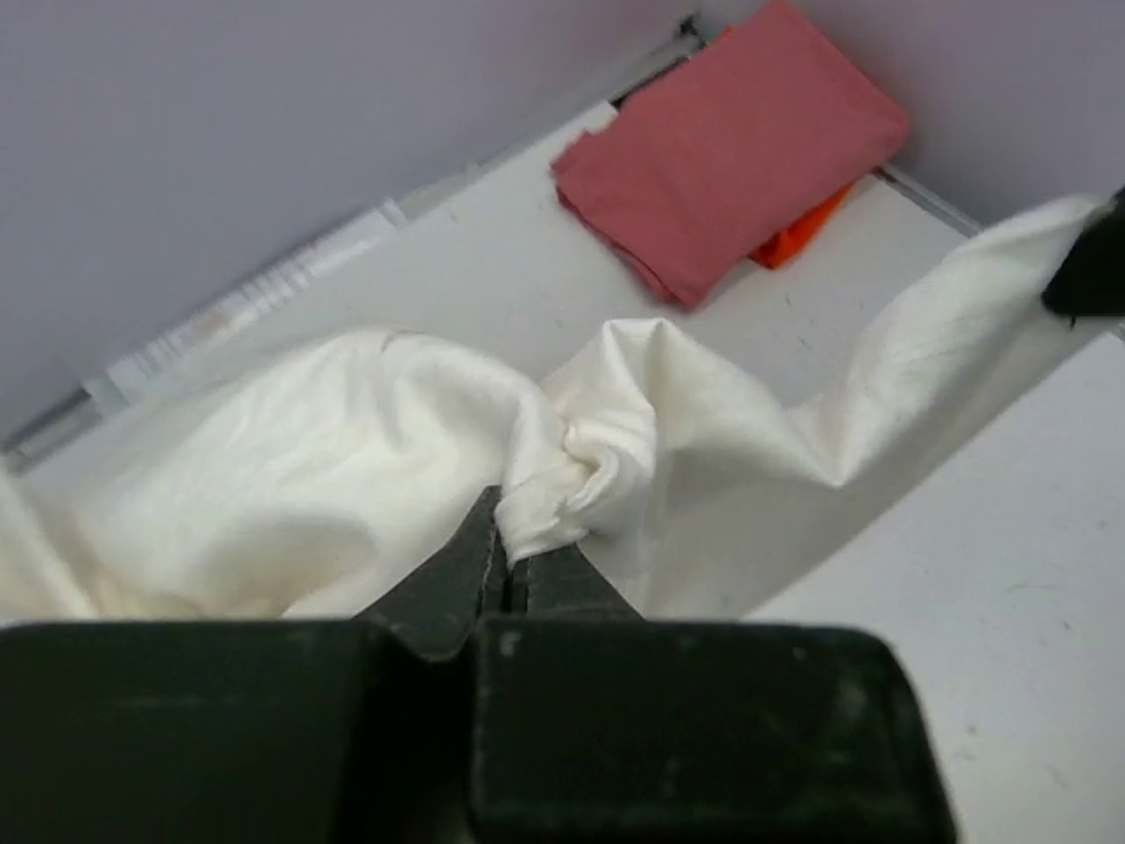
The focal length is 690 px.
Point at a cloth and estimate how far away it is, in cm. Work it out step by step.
Pixel: (756, 130)
Endpoints: (609, 243), (845, 61)
Size in pixels = sqrt((845 - 609)^2 + (243 - 61)^2) = 298 px
Physical size: about 26.7 cm
Depth = focal length * physical size / size in pixels = 690 * 26.7 / 298 = 61.8 cm
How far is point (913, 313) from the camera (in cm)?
17.7
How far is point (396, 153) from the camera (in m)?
0.642
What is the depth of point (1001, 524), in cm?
48.6
